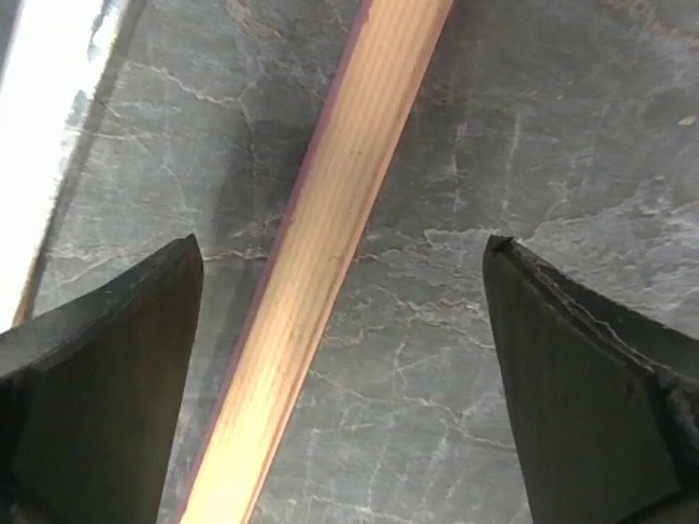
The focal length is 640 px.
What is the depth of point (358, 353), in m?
0.179
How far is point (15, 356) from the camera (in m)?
0.079
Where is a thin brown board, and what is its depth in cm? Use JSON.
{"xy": [367, 144], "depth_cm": 14.8}
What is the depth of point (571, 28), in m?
0.163
